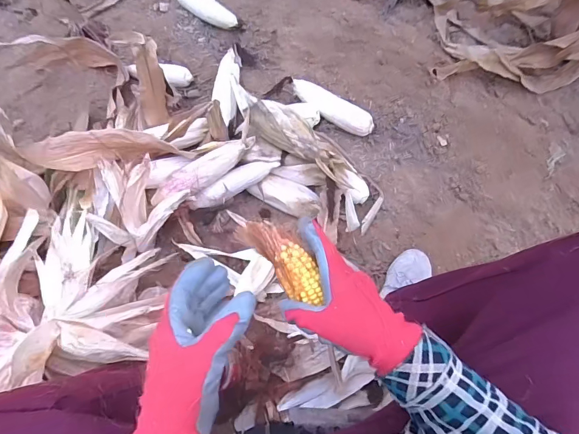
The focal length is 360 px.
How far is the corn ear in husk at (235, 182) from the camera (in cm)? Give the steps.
Endpoints: (191, 208), (270, 162)
Actual size ≈ 19.4 cm
Size in the image = √((270 − 191)² + (208 − 162)²) = 91 px
Distance = focal length × actual size / size in the image = 360 × 19.4 / 91 = 76.7 cm
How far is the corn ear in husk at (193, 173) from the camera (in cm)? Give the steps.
Endpoints: (151, 203), (246, 146)
Actual size ≈ 22.8 cm
Size in the image = √((246 − 151)² + (203 − 146)²) = 111 px
Distance = focal length × actual size / size in the image = 360 × 22.8 / 111 = 73.9 cm
